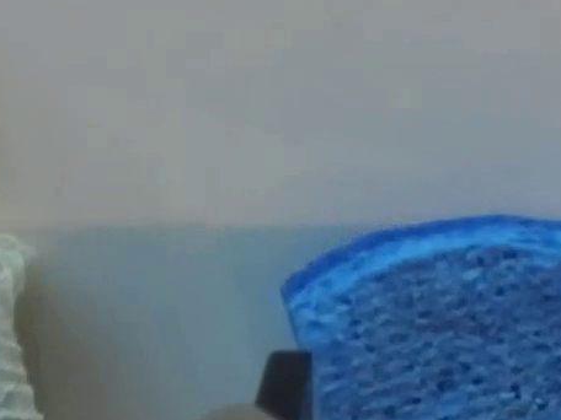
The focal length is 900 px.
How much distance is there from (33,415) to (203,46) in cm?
7.8

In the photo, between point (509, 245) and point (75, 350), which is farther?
point (75, 350)

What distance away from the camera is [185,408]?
0.21 m

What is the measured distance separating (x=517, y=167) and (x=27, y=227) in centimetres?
10.4

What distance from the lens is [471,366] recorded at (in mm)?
179

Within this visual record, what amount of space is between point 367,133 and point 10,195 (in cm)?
7.5

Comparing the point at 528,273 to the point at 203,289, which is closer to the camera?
the point at 528,273

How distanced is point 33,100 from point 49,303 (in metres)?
0.04

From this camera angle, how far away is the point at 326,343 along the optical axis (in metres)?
0.18

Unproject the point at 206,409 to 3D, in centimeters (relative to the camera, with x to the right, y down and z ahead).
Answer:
(-1.7, 4.6, 21.0)

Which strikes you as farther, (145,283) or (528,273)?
(145,283)

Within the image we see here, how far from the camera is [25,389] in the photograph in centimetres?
17.5

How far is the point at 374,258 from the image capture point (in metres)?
0.18

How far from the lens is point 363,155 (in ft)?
0.61

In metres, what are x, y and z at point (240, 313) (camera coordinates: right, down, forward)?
(-0.009, 0.023, 0.201)

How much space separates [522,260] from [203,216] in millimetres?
67

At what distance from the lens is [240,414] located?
0.12m

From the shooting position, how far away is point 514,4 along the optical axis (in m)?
0.17

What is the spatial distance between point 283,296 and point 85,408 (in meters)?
0.06

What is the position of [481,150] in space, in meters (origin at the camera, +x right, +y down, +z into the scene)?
(0.042, -0.012, 0.184)

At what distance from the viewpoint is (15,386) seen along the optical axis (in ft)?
0.57
